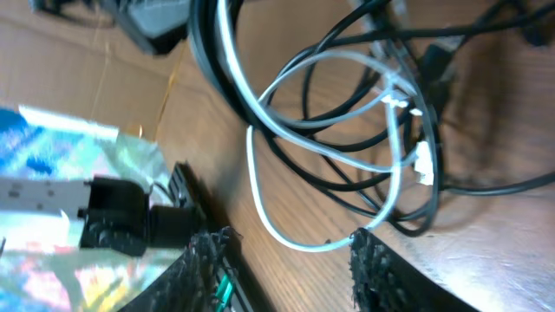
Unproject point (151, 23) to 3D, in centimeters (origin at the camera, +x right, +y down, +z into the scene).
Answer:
(-6.1, -6.5, 13.8)

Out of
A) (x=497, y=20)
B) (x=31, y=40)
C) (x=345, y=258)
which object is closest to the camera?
(x=497, y=20)

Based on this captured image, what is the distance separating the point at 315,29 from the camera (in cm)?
32.8

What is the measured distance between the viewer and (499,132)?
16.0cm

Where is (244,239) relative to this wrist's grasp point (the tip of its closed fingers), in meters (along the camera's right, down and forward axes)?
(-0.037, 0.072, 0.258)

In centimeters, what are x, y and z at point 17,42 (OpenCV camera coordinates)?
(-61.4, -26.8, 66.7)

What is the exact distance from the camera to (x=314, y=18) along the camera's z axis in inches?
13.13

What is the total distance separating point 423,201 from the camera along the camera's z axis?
0.187 meters

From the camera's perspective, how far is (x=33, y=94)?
2.347 feet

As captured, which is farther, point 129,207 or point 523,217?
point 129,207

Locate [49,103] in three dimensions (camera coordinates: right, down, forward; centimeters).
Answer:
(-59.8, -13.6, 74.0)

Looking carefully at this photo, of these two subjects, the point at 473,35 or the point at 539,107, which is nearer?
the point at 539,107

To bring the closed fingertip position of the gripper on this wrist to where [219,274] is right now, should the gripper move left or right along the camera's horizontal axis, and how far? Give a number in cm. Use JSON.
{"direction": "left", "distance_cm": 6.7}

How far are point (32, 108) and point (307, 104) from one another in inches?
31.10

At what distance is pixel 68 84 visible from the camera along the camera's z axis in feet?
2.443

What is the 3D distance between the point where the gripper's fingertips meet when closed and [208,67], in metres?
0.082

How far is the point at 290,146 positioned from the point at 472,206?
18.7cm

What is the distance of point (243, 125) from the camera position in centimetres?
42.4

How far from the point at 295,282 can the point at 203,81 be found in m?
0.493

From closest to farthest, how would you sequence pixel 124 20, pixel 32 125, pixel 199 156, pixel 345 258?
pixel 124 20
pixel 345 258
pixel 199 156
pixel 32 125

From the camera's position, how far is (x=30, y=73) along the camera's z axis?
0.699 meters

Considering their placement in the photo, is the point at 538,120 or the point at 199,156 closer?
the point at 538,120

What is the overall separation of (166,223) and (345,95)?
0.938 feet

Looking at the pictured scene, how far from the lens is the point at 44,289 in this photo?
0.920 m

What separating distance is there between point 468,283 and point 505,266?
0.070 feet

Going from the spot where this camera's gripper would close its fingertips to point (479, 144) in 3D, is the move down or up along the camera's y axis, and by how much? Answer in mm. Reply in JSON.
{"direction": "up", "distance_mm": 41}
